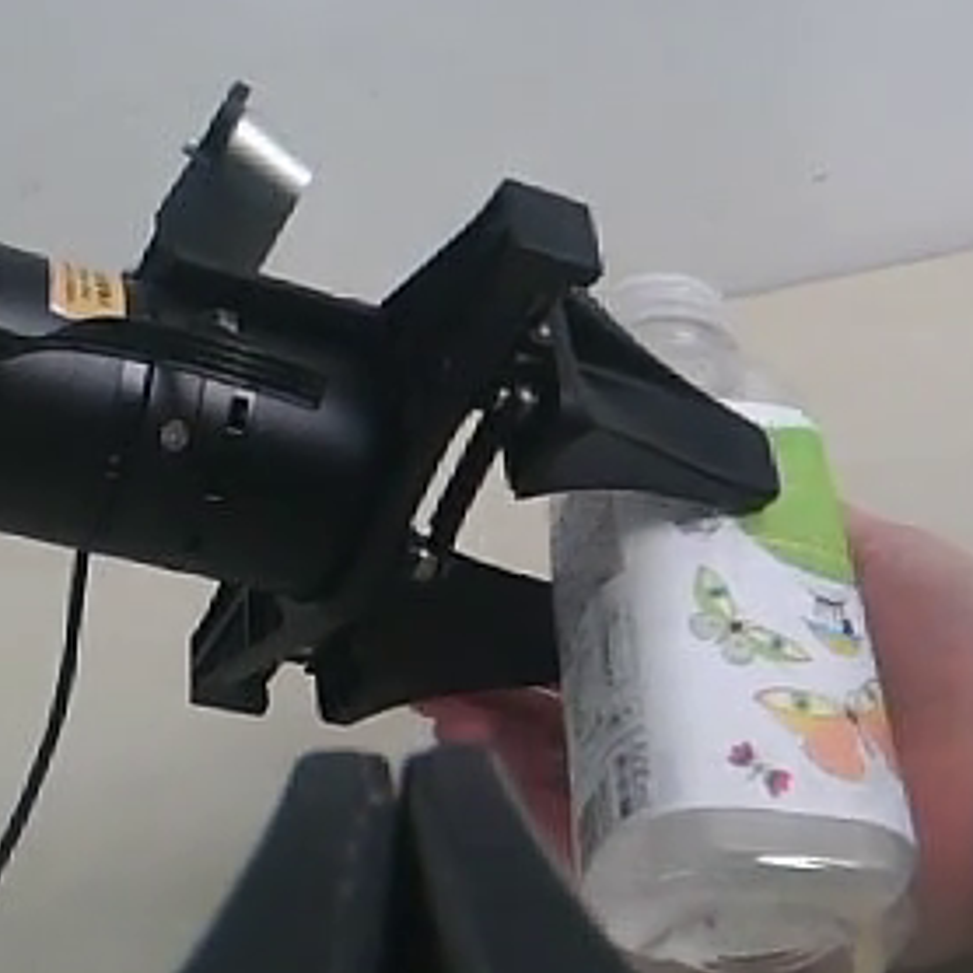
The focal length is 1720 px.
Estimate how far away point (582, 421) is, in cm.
33.5
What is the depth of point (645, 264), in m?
0.712
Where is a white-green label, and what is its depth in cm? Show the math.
Pixel: (733, 673)
Edges: (560, 641), (863, 616)
Span in the image = sqrt((863 - 560)**2 + (641 - 616)**2) = 304 px
Actual span ~ 6.0 cm
Depth = focal length * actual span / span in the image = 1720 * 6.0 / 304 = 33.9 cm
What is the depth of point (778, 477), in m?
0.359
